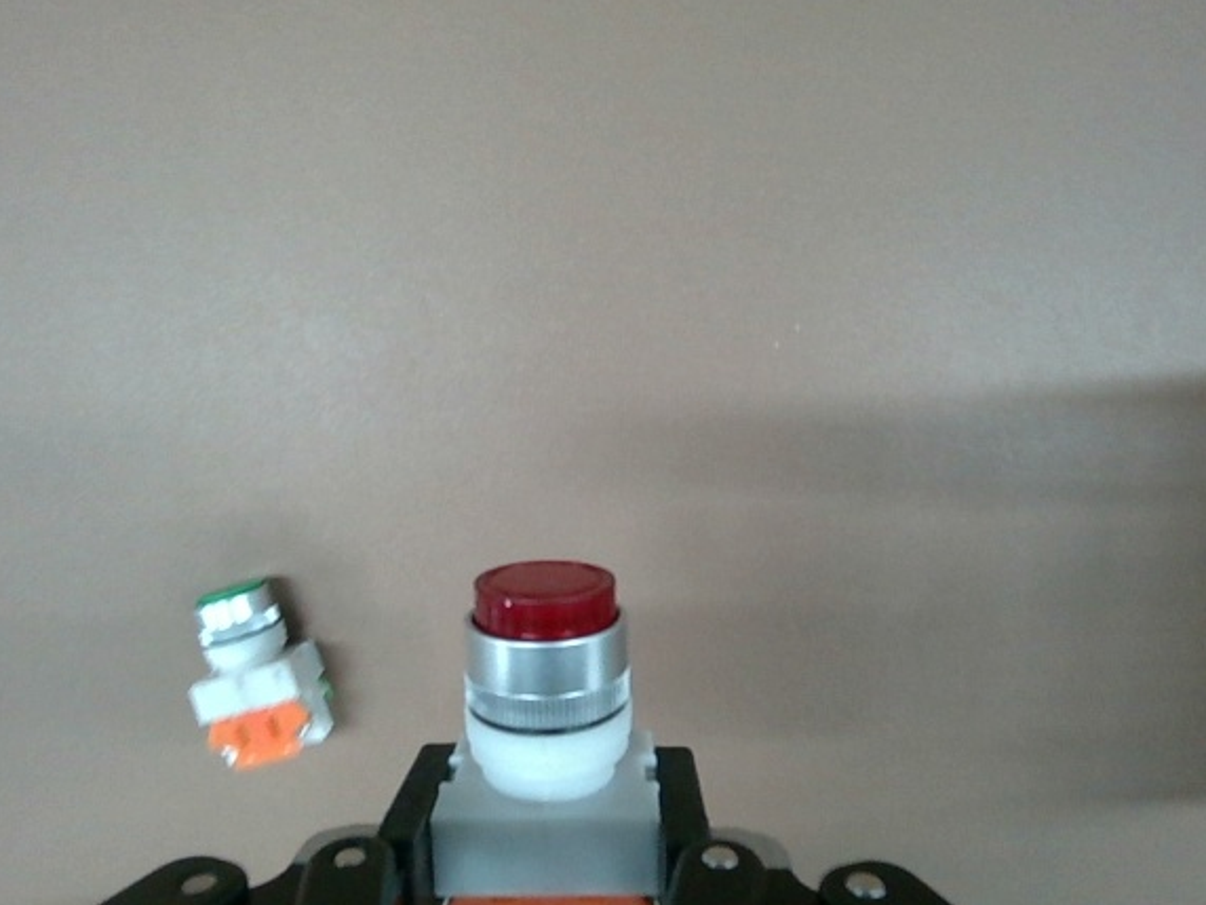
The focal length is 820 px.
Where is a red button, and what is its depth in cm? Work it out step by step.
Position in the image: (530, 602)
Opposite edges: (477, 601), (614, 601)
Span in pixels = 614 - 477 = 137 px
Actual span: about 2.2 cm
Distance = focal length * actual span / span in pixels = 820 * 2.2 / 137 = 13.2 cm
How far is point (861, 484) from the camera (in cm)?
31.1
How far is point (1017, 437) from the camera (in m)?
0.31
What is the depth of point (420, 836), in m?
0.13
